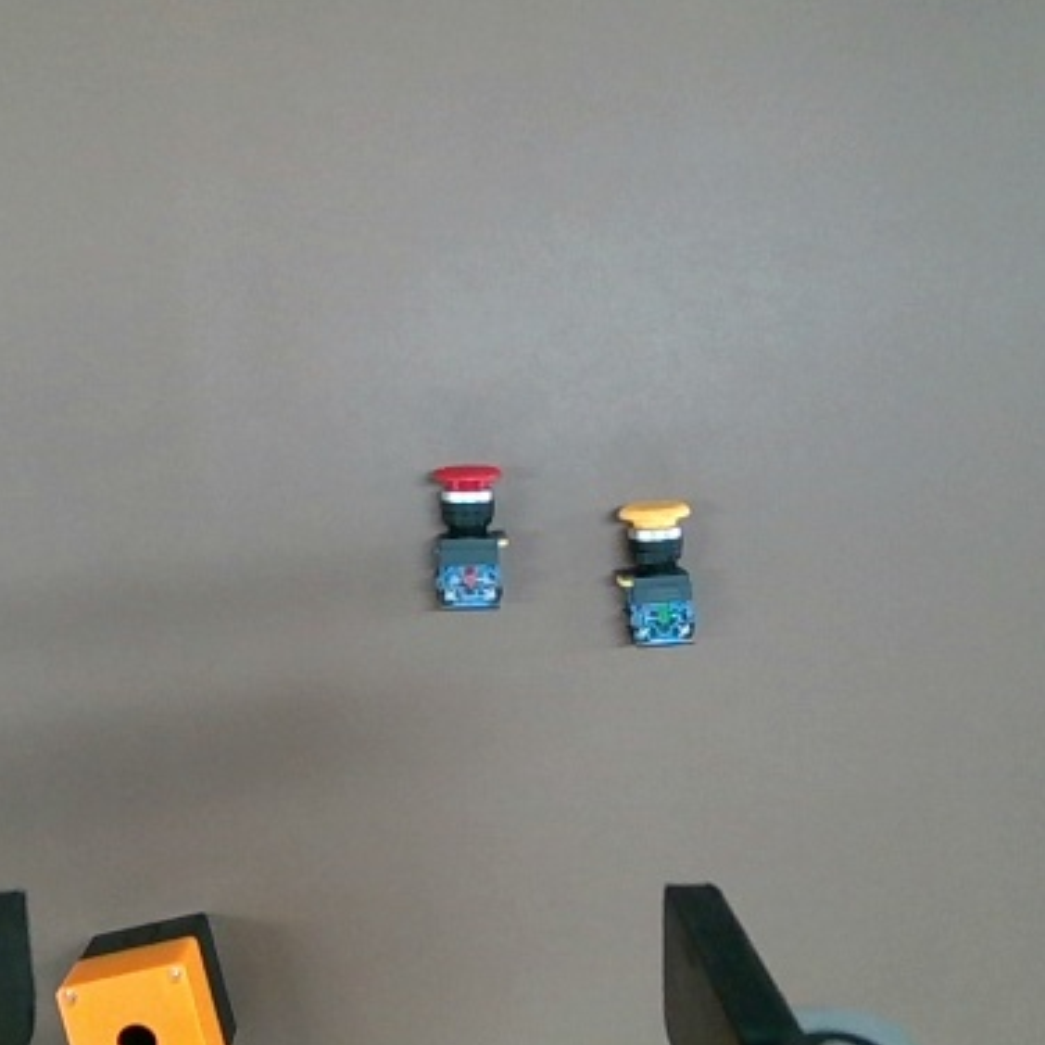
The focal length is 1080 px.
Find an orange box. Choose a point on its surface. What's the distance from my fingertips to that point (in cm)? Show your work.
Where the fingertips would meet: pixel (347, 907), depth ≈ 16.4 cm
Orange box: pixel (143, 999), depth ≈ 57.2 cm
Forward = object depth - fingertip depth = 57.2 - 16.4 = 40.8 cm
Right of the fingertips ≈ -13.6 cm
Down from the fingertips ≈ 19.9 cm
Straight-line distance = sqrt(forward^2 + right^2 + down^2) = sqrt(40.8^2 + (-13.6)^2 + 19.9^2) = 47.4 cm
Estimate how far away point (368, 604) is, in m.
0.616
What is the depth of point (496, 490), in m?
0.610
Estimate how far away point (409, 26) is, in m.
0.588
